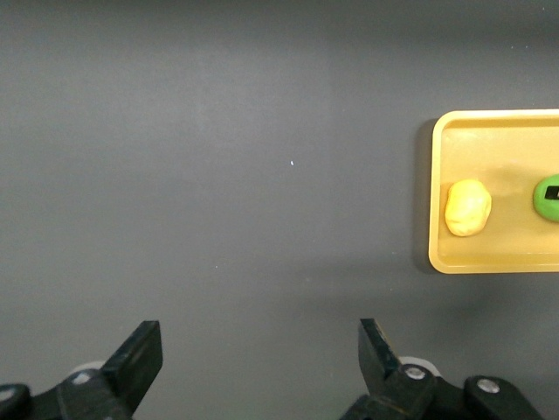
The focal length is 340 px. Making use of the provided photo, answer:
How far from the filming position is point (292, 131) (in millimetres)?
559

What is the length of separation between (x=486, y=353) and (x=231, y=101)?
0.629m

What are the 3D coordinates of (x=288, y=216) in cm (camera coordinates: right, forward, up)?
(1.1, 57.6, -0.5)

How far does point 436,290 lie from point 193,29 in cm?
59.8

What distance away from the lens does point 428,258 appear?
58.2cm

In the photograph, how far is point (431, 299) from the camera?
591 mm

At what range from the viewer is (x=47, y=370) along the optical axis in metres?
0.612

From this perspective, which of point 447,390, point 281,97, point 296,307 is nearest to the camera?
point 447,390

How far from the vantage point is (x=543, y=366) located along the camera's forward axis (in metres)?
0.605

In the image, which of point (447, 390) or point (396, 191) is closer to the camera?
point (447, 390)

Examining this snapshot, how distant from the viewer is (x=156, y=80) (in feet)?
1.807

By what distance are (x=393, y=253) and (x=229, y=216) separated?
289mm

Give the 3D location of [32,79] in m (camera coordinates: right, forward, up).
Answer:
(-0.410, 0.552, 0.221)

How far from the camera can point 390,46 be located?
0.542 meters

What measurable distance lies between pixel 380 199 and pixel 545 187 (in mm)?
263

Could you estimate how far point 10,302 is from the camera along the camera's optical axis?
0.597m

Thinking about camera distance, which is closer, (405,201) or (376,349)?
(376,349)
